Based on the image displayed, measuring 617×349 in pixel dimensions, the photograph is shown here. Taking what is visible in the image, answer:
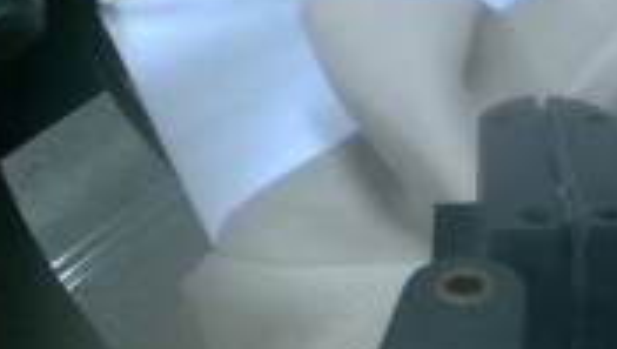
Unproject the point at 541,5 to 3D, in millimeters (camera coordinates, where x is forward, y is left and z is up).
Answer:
(268, -85, 62)

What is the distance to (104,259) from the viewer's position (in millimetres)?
1417

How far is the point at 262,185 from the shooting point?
0.271 meters

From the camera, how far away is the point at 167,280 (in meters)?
1.321

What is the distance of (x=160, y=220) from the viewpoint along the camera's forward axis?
1.415 m

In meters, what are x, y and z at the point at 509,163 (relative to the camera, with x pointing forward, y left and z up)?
(0.089, -0.024, 0.001)

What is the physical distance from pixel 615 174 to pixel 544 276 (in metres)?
0.015

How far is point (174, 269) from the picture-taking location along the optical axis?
4.361ft

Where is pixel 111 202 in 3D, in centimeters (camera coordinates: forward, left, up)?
(150.2, 34.5, -4.7)

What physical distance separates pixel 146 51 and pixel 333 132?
0.132 metres

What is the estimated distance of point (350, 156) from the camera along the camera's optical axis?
0.259 metres

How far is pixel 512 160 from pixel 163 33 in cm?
30.5

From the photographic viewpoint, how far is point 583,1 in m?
0.260

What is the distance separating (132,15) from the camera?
40.0 centimetres

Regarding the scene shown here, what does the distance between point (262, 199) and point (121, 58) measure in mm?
147

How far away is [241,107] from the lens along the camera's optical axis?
0.310 meters
